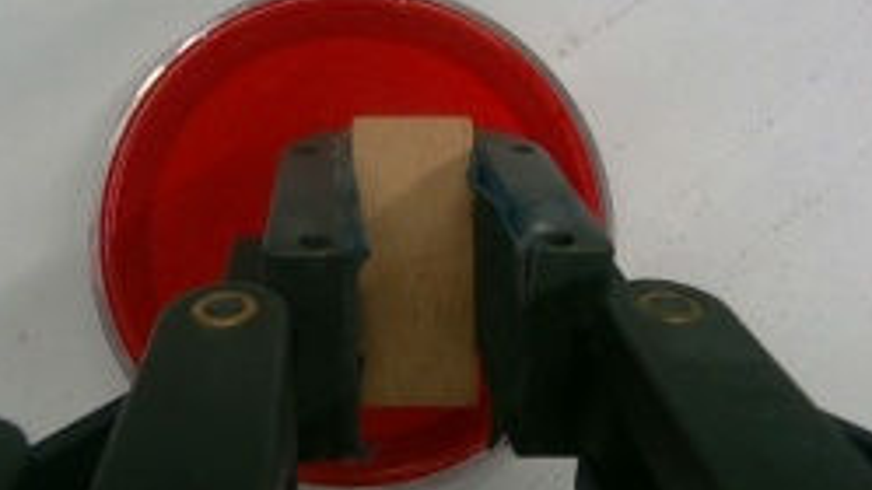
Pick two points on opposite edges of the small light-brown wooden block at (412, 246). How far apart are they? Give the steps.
Real size ≈ 3.8 cm
Edge pixels: (411, 120), (415, 403)
Size in pixels = √((415 - 411)² + (403 - 120)²) = 283 px
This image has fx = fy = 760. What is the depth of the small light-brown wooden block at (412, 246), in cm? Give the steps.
Distance from the camera = focal length × real size / size in pixels = 760 × 3.8 / 283 = 10.2 cm
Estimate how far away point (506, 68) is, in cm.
11.7
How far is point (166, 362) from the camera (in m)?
0.070
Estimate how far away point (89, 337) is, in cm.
12.9
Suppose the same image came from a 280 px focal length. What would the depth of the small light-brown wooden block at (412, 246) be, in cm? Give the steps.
Distance from the camera = focal length × real size / size in pixels = 280 × 3.8 / 283 = 3.8 cm
